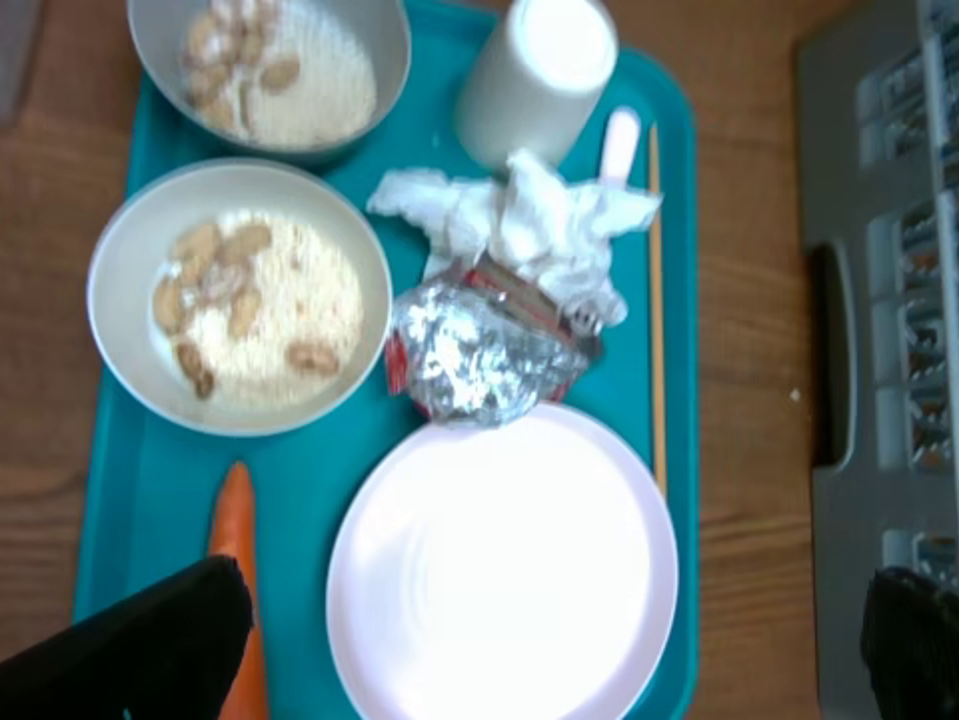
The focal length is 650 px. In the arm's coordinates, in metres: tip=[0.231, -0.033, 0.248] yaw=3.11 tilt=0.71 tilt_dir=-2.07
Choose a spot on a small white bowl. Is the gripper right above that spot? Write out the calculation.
Small white bowl: at (210, 189)
Going straight down, the gripper lands at: (373, 505)
Error right in the picture ~ -0.080 m
Error up in the picture ~ 0.141 m
Picture right, in the arm's axes = (cos(yaw), sin(yaw)) = (cos(3.11), sin(3.11)) = (-1.000, 0.032)
Picture up, in the arm's axes = (-sin(yaw), cos(yaw)) = (-0.032, -1.000)
Move = error right * picture right + error up * picture up = -0.080 * (-1.000, 0.032) + 0.141 * (-0.032, -1.000) = (0.075, -0.144) m
Target = tip + move = (0.231, -0.033) + (0.075, -0.144) = (0.306, -0.177) m
Distance to move = sqrt(0.075**2 + (-0.144)**2) = 0.162 m
Lined up (within 0.02 m)? 0.162 >= 0.02, so no
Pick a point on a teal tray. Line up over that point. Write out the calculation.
Teal tray: at (158, 463)
Going straight down, the gripper lands at: (373, 505)
Error right in the picture ~ -0.096 m
Error up in the picture ~ 0.019 m
Picture right, in the arm's axes = (cos(yaw), sin(yaw)) = (cos(3.11), sin(3.11)) = (-1.000, 0.032)
Picture up, in the arm's axes = (-sin(yaw), cos(yaw)) = (-0.032, -1.000)
Move = error right * picture right + error up * picture up = -0.096 * (-1.000, 0.032) + 0.019 * (-0.032, -1.000) = (0.095, -0.022) m
Target = tip + move = (0.231, -0.033) + (0.095, -0.022) = (0.326, -0.055) m
Distance to move = sqrt(0.095**2 + (-0.022)**2) = 0.098 m
Lined up before moving (within 0.02 m)? 0.098 >= 0.02, so no
